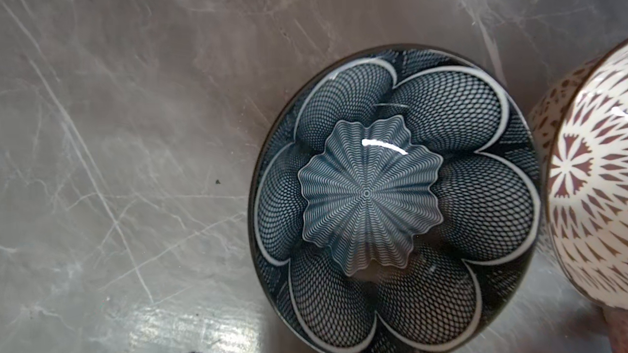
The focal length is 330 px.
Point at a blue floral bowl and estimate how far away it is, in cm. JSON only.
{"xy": [394, 219], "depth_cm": 16.2}
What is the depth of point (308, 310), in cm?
12.7
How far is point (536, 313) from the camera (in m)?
0.21
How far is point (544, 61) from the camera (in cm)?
18.0
